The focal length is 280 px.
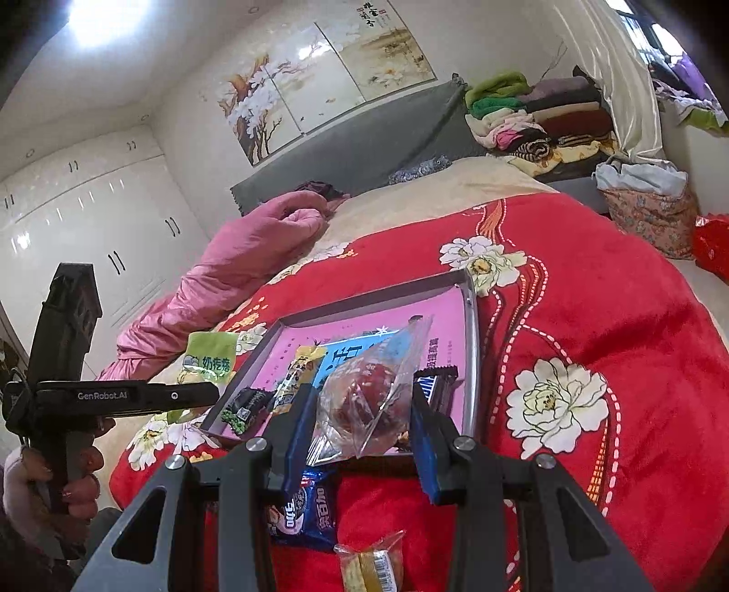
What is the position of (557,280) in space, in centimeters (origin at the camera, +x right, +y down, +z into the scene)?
(20.3, -3.9, 23.7)

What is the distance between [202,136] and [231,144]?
43.4cm

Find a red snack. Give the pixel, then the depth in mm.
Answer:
[369, 401], 103 mm

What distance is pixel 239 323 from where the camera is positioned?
0.58 metres

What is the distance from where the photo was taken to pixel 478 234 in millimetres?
453

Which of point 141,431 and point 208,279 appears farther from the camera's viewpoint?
point 208,279

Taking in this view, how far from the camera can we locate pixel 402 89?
5.283 ft

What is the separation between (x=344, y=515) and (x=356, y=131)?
7.437 ft

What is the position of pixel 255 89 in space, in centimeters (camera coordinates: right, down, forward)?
(-96.6, -209.2, 178.0)

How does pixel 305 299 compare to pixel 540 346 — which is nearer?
pixel 540 346

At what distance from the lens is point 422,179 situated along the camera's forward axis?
4.597ft

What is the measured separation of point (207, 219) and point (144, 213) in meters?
0.73

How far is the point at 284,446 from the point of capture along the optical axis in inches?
3.05

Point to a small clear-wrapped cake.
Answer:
(372,567)

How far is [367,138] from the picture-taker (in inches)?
70.29

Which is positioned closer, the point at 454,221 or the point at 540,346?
the point at 540,346

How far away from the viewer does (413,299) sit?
13.65 inches

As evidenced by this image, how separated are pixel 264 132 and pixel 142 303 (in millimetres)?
1881

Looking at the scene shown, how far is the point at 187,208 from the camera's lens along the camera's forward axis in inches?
98.12

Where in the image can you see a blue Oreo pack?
(303, 515)
